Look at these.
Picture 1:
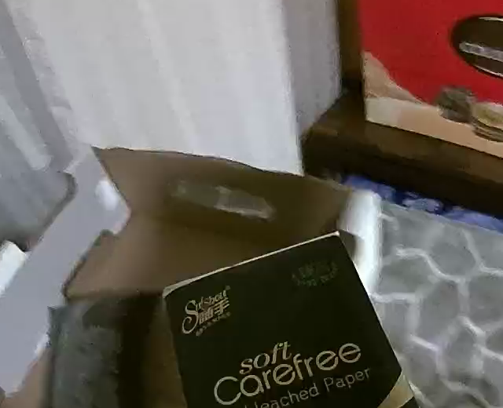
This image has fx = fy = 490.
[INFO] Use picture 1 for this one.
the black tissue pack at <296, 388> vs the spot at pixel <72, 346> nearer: The black tissue pack at <296, 388>
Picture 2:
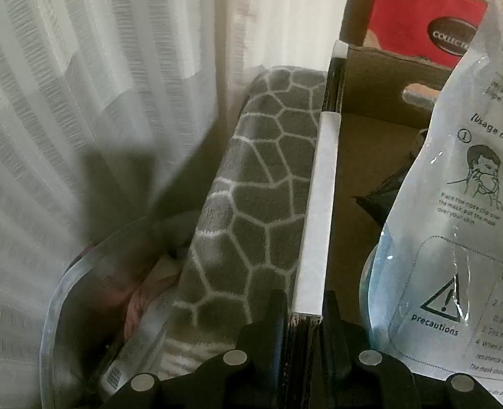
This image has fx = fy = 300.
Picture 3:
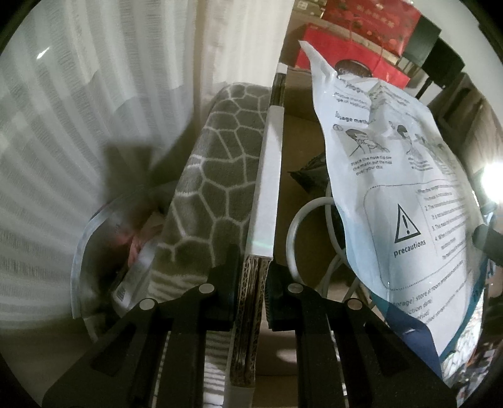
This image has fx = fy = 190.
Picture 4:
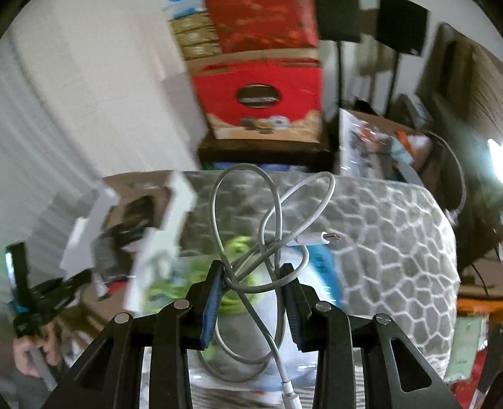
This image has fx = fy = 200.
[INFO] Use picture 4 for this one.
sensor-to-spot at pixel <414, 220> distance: 21 cm
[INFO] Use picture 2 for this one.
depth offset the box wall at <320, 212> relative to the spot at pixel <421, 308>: 2 cm
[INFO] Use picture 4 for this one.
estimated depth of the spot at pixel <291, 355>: 15 cm
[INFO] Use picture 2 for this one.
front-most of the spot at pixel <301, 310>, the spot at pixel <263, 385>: The spot at pixel <263, 385>
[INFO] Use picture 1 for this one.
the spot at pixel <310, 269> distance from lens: 12 cm
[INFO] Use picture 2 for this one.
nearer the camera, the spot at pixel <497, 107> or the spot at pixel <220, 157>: The spot at pixel <497, 107>
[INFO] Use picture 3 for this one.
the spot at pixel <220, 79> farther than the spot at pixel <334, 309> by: 15 cm
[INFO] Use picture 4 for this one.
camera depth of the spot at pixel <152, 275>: 19 cm
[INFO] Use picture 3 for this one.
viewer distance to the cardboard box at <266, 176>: 9 cm
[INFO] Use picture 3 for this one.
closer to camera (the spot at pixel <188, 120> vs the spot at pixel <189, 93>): The spot at pixel <189, 93>
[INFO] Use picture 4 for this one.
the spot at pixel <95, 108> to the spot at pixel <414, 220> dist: 59 cm
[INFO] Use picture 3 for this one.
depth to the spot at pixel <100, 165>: 22 cm
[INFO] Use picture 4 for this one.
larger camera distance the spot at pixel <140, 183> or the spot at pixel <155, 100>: The spot at pixel <155, 100>
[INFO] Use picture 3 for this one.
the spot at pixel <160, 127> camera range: 27 cm
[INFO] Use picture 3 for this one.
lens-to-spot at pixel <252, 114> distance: 19 cm
